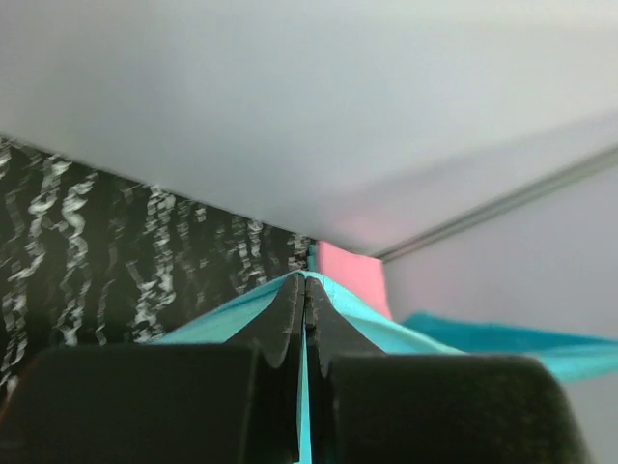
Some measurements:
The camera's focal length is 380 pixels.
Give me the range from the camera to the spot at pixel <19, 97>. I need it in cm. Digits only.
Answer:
47.5
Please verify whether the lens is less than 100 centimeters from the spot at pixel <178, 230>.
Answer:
Yes
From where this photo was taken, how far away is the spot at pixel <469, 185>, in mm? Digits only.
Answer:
817
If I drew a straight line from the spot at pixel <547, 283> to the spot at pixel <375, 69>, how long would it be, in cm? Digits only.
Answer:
61.1
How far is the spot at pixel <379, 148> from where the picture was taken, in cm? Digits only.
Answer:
66.6
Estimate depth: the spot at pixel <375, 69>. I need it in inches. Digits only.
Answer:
19.9
